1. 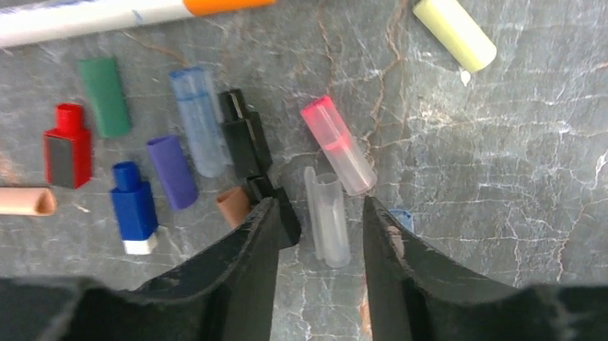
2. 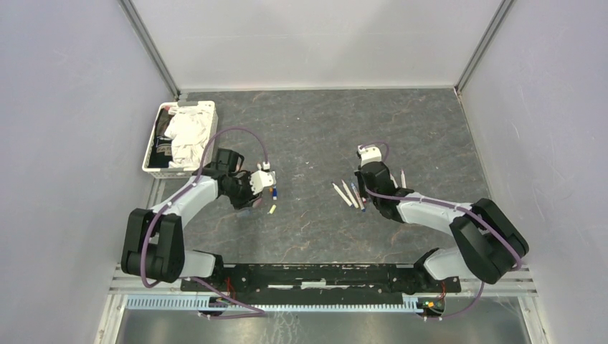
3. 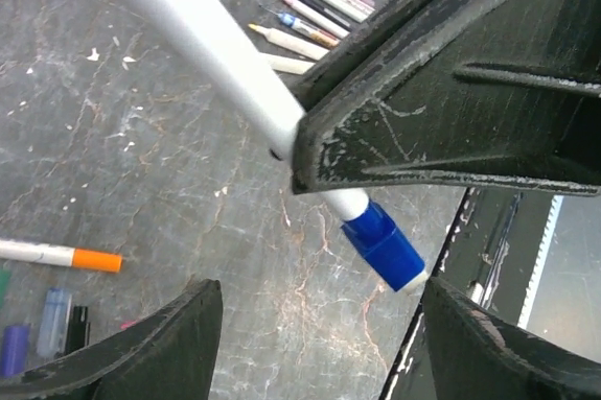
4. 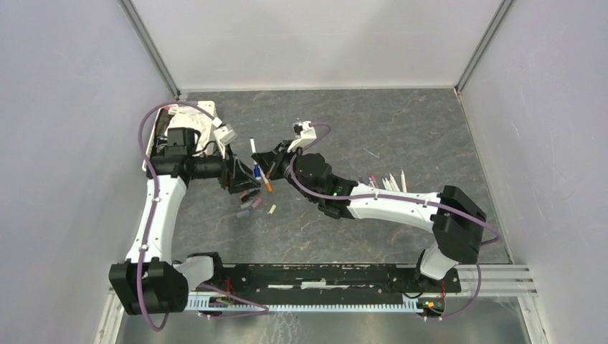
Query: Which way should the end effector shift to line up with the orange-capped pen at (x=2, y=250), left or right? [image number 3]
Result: left
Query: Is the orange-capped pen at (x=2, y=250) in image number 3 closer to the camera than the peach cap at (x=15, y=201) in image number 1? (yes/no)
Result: no
